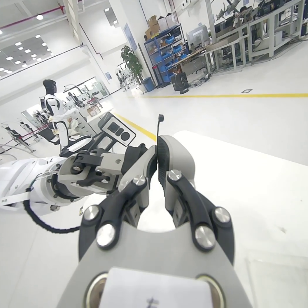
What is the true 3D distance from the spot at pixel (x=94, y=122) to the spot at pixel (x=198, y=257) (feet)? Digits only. 12.6
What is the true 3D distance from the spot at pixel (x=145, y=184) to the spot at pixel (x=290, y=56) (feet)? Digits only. 12.9
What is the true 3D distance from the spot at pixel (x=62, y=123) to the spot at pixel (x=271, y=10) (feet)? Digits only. 15.0
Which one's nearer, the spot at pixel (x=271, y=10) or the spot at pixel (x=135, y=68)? spot at pixel (x=271, y=10)
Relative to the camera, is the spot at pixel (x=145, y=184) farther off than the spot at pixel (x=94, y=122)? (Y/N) N
